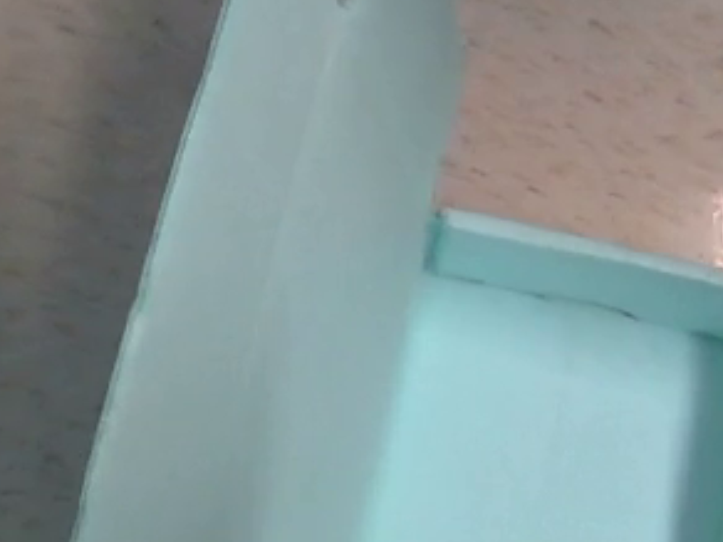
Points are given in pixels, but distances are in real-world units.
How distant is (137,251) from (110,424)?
0.190 meters

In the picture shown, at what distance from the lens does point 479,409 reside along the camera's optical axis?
29.2 cm

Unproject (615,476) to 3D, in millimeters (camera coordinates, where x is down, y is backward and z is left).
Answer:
(60, -289, -73)

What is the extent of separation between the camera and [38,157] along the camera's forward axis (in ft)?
1.012

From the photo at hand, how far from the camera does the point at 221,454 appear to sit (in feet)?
0.502

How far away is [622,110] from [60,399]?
0.656ft

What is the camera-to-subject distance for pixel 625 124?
1.053 feet

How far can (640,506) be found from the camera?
0.287 meters

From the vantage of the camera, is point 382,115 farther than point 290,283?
Yes

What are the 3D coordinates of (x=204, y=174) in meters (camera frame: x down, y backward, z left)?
(-0.013, -0.133, 0.022)

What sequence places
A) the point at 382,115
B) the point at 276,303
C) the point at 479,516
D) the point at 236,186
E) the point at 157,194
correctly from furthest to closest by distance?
the point at 157,194, the point at 479,516, the point at 382,115, the point at 276,303, the point at 236,186

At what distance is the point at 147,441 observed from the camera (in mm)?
127

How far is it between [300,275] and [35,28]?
19.6 centimetres

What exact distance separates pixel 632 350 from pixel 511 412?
4.1 cm

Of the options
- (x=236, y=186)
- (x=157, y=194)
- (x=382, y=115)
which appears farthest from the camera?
(x=157, y=194)

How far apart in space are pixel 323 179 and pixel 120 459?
0.244 ft

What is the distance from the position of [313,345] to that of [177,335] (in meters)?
0.059

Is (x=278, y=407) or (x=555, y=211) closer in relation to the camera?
(x=278, y=407)

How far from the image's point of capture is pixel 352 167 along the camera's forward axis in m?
0.192

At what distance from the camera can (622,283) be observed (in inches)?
10.97

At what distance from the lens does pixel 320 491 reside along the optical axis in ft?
0.691

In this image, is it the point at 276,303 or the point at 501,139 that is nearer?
the point at 276,303

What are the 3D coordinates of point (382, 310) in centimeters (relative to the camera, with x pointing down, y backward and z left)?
(1.0, -23.5, -0.4)
